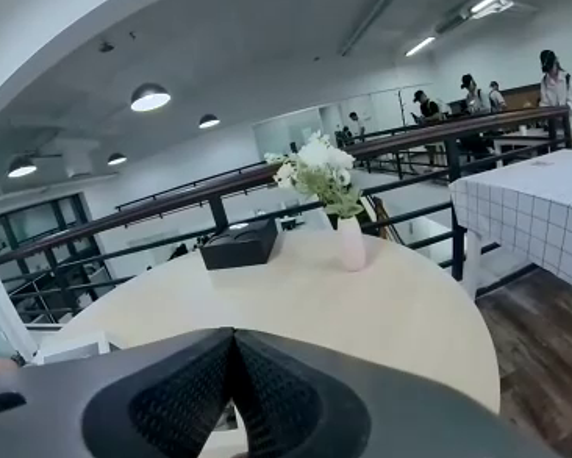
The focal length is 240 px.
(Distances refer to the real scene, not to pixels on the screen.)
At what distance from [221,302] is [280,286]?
0.144 m

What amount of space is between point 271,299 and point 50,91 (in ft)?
14.928

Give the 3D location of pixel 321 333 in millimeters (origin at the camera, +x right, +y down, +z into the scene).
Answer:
(62, 173, 383)

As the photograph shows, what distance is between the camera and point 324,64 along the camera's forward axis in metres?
4.883

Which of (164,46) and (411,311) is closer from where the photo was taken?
(411,311)

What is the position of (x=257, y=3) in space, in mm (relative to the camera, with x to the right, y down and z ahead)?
(-266, -3241, 2585)

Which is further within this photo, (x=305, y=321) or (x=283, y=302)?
(x=283, y=302)

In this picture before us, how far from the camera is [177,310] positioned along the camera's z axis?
1.714 feet

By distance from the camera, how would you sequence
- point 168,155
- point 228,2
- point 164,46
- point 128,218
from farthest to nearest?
point 168,155, point 164,46, point 228,2, point 128,218

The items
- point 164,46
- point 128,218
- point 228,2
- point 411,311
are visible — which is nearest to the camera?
point 411,311

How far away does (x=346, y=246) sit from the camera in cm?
52.9

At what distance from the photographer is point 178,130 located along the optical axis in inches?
195.66

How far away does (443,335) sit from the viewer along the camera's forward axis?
31.6cm

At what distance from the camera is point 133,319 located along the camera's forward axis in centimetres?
50.3

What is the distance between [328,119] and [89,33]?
5645 mm

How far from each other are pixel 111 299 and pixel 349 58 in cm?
637.0

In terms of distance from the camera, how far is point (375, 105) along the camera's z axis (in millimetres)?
5331

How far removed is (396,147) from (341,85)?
5150 mm

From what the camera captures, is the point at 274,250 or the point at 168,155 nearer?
the point at 274,250

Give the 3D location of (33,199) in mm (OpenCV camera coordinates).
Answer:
(-5138, -563, 3164)

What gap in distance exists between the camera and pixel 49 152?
2.880 metres

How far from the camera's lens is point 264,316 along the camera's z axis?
45.4cm

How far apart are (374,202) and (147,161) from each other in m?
5.474
